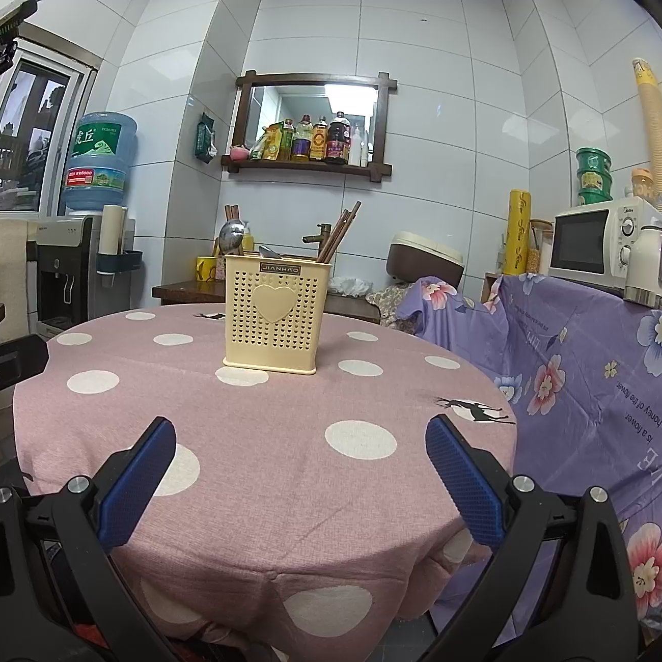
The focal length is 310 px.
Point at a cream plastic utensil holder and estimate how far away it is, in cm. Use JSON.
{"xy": [275, 300], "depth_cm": 41.1}
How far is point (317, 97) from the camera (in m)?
1.200
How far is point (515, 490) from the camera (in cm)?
6.2
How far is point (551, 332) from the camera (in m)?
0.641
